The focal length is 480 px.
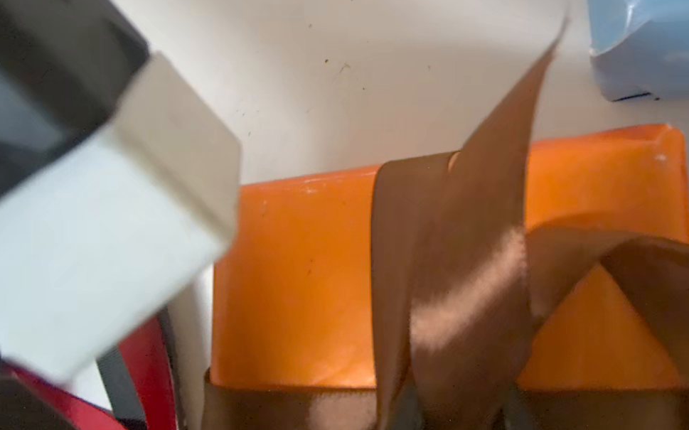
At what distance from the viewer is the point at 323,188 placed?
0.15 meters

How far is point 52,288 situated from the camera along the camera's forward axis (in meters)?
0.07

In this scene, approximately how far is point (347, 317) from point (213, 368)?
4.8cm

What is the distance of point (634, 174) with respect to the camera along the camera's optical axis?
0.11 m

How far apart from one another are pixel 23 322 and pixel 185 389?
197 mm

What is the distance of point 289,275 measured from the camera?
151 mm

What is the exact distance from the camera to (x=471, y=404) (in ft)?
0.28

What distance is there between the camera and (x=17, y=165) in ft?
0.19

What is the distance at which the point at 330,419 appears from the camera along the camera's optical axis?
0.14 meters

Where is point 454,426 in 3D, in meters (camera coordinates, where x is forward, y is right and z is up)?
(0.087, 0.020, -0.034)

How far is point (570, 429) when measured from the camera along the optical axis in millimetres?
108

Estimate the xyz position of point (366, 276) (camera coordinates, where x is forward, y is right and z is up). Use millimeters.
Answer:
(138, 8, -15)

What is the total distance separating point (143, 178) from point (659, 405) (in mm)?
110

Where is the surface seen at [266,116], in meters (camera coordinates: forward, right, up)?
(0.242, -0.035, 0.046)

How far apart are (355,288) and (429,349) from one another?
51 mm

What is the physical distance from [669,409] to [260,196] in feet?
0.40

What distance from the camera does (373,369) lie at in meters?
0.14
